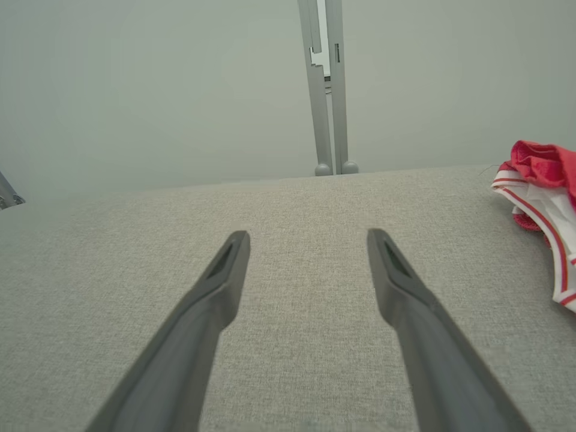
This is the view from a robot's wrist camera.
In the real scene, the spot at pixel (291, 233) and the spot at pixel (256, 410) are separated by 0.169 m, point to point.
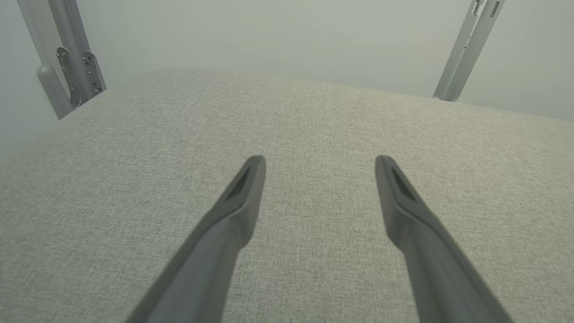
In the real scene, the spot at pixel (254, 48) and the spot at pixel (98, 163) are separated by 0.560 m, point to point.
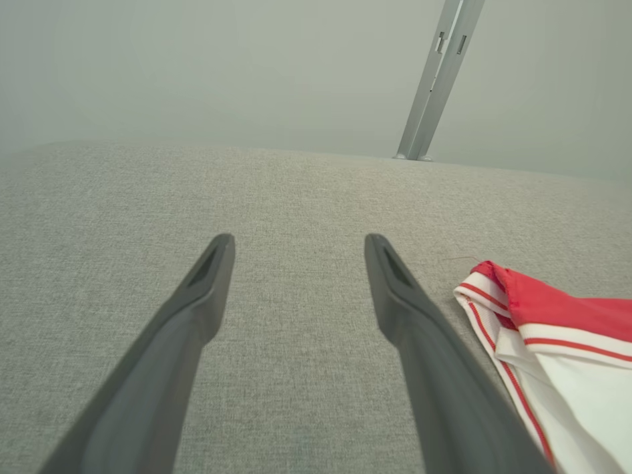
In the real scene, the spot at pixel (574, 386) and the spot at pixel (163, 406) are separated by 0.218 m, point to point.
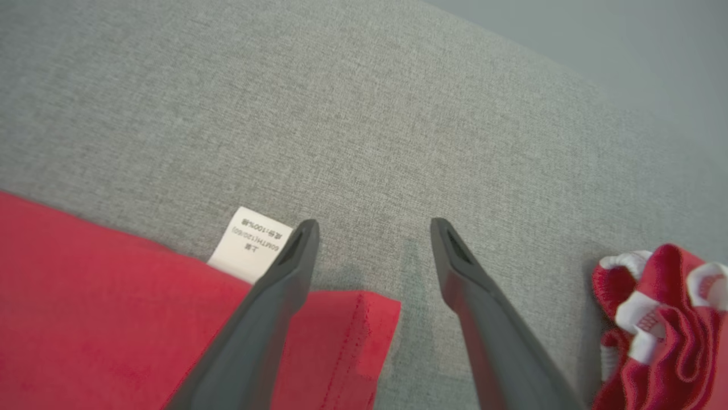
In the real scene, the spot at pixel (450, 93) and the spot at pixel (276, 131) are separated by 0.111 m, point to point.
